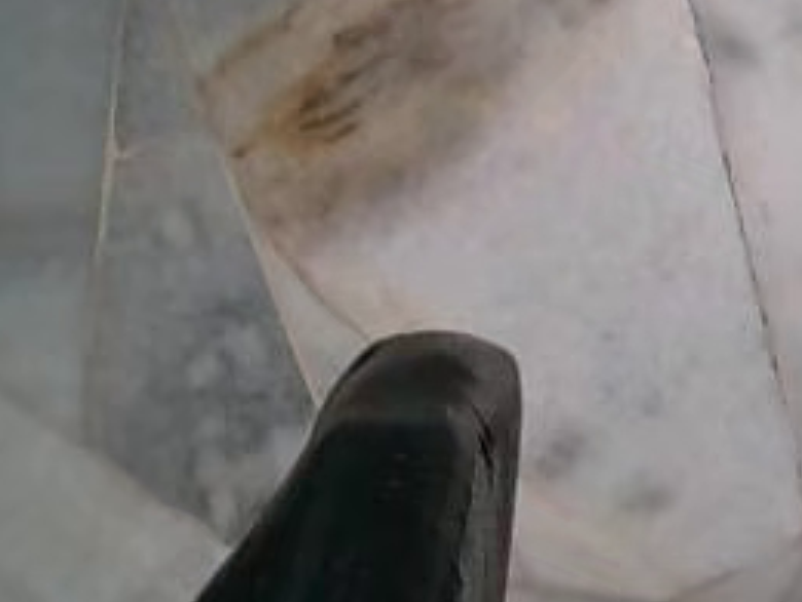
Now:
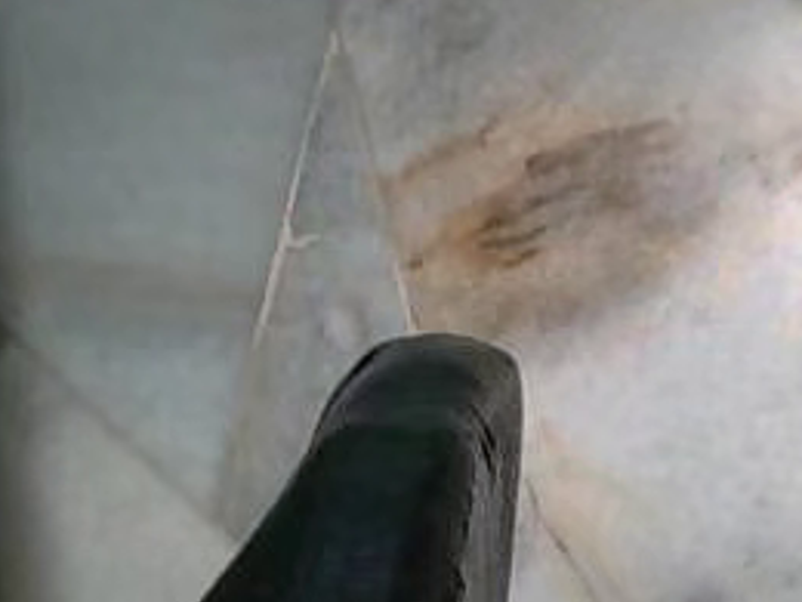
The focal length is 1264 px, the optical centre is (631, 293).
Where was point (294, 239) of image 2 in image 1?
[121, 152]
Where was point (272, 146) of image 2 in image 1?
[87, 65]
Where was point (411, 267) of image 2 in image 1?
[236, 158]
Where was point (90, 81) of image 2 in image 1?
out of view
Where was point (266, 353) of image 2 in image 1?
[111, 270]
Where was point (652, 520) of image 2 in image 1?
hidden
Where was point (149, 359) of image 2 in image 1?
out of view
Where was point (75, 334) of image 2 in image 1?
out of view
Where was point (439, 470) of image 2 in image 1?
on the gripper
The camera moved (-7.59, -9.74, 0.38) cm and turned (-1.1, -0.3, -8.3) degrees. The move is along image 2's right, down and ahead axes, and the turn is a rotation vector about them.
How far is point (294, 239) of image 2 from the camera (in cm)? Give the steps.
Same point in image 1: (121, 152)
Lens distortion: small
Corrected for the turn = (121, 152) rotated by (1.1, 0.3, 8.3) degrees = (155, 56)
Disparity in y = 56 - 239 = -183 px
Pixels from centre = 56 - 293 = -237 px
Depth = (focal length · move down - pixels from centre · move ahead) / disparity = (1264 · (-9.74) - (-237) · 0.38) / (-183) = (-12311.36 - (-90.06)) / (-183) = -12221.3 / (-183) = 66.8 cm
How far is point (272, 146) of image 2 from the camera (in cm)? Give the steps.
Same point in image 1: (87, 65)
Lens distortion: small
Corrected for the turn = (87, 65) rotated by (1.1, 0.3, 8.3) degrees = (133, -36)
Disparity in y = -36 - 146 = -182 px
Pixels from centre = -36 - 293 = -329 px
Depth = (focal length · move down - pixels from centre · move ahead) / disparity = (1264 · (-9.74) - (-329) · 0.38) / (-182) = (-12311.36 - (-125.02)) / (-182) = -12186.34 / (-182) = 67.0 cm
